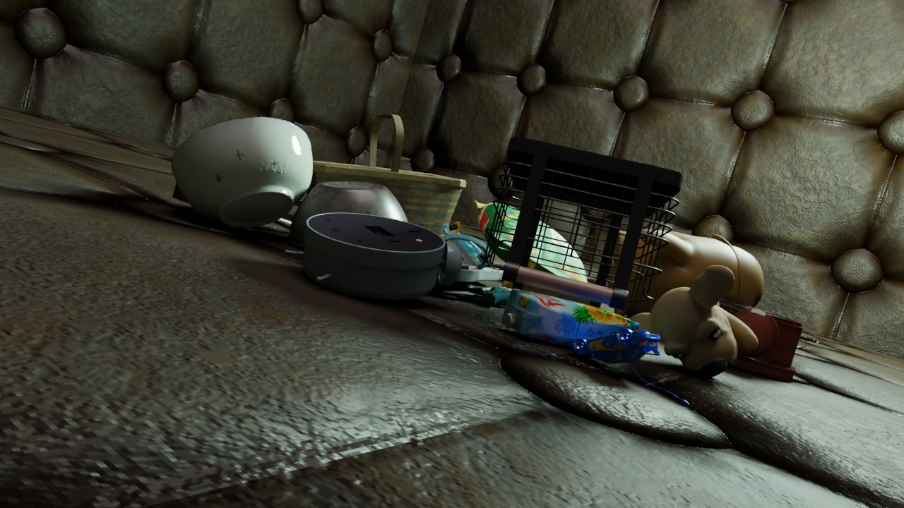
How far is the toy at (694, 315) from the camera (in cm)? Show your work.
Edges: (644, 329), (729, 269)
Actual size ≈ 10.5 cm
Apparent size = √((729 − 644)² + (329 − 269)²) = 104 px
Focal length ≈ 650 px
Depth = focal length × actual size ÷ apparent size = 650 × 10.5 ÷ 104 = 65.6 cm
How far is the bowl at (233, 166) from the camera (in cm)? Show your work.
Edges: (171, 171), (312, 171)
Actual size ≈ 15.7 cm
Apparent size = 312 − 171 = 141 px
Depth = focal length × actual size ÷ apparent size = 650 × 15.7 ÷ 141 = 72.4 cm
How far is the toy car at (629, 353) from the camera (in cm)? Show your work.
Edges: (569, 348), (689, 403)
Actual size ≈ 10.5 cm
Apparent size = √((689 − 569)² + (403 − 348)²) = 132 px
Depth = focal length × actual size ÷ apparent size = 650 × 10.5 ÷ 132 = 51.7 cm
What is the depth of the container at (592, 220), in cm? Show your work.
Edges: (488, 184), (669, 229)
Actual size ≈ 19.4 cm
Apparent size = √((669 − 488)² + (229 − 184)²) = 187 px
Depth = focal length × actual size ÷ apparent size = 650 × 19.4 ÷ 187 = 67.4 cm
